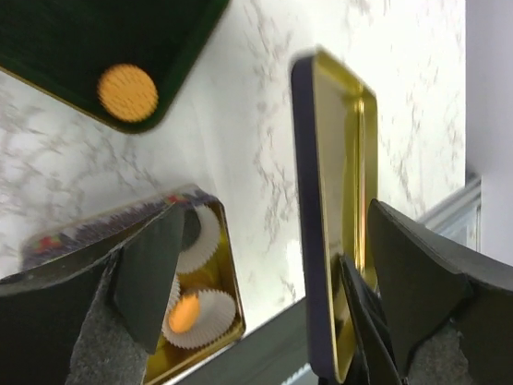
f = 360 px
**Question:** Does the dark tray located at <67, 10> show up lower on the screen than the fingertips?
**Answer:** No

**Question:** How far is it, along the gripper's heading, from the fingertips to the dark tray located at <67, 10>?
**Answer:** 7.9 in

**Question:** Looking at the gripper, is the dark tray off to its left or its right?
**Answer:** Left

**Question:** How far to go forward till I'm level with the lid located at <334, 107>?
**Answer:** 4.8 in

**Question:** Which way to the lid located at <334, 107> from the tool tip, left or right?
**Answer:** Right

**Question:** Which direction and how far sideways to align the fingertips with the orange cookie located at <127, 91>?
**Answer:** 5.1 in to the left

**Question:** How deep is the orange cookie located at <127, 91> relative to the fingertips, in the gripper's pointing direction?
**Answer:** 6.7 in

